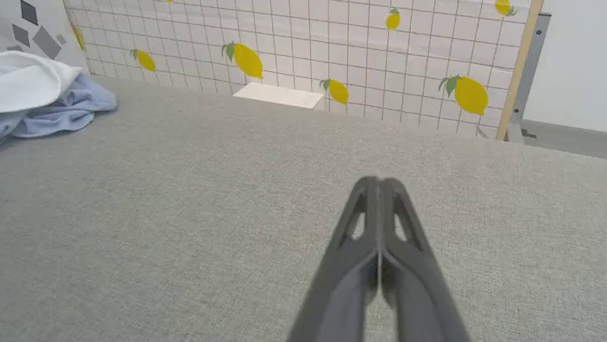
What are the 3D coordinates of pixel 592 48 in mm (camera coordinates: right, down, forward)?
(711, -303, 874)

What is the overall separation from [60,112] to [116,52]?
879 millimetres

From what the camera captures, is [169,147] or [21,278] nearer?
[21,278]

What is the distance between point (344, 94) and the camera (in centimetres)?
102.7

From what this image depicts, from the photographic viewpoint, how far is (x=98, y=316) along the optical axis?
27.5 centimetres

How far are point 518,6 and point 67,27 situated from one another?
125.4 centimetres

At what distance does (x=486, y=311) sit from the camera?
0.819 feet

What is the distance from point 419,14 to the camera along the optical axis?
33.08 inches

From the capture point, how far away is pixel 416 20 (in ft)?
2.788

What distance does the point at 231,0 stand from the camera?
100.4cm

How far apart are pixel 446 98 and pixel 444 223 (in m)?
0.683

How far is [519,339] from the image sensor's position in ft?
0.761

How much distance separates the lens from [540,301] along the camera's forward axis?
0.824ft

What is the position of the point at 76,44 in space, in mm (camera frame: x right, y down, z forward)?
(-685, -387, 1290)

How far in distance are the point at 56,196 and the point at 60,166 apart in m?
0.049

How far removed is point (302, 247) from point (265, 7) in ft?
2.692

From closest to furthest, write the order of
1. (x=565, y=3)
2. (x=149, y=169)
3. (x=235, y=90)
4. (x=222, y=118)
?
(x=149, y=169), (x=222, y=118), (x=565, y=3), (x=235, y=90)

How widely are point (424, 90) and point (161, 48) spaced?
753mm

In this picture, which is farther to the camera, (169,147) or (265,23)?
(265,23)

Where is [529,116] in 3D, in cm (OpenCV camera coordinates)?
(63.1, -15.2, 103.4)

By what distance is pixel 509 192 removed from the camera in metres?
0.348

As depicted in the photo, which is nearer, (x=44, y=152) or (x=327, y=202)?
(x=327, y=202)

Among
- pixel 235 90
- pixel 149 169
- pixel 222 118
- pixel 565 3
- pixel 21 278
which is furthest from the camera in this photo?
pixel 235 90
